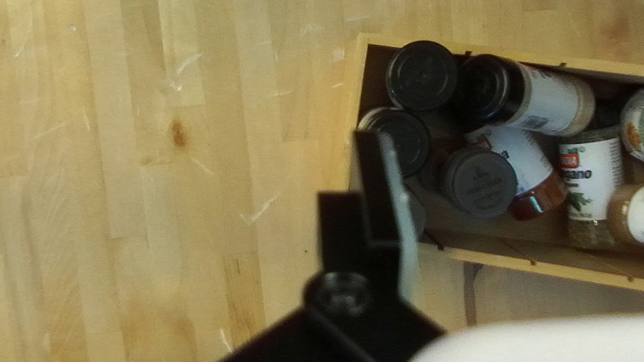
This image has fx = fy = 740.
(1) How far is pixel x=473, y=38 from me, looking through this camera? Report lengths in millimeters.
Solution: About 579 millimeters
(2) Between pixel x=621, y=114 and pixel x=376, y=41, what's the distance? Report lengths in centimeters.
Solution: About 19.5 centimeters
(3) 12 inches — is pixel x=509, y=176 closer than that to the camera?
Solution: No
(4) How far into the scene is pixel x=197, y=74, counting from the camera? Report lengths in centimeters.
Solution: About 56.4 centimeters
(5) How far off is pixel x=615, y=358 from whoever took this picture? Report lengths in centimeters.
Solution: About 8.8 centimeters
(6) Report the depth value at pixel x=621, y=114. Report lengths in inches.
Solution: About 21.7 inches
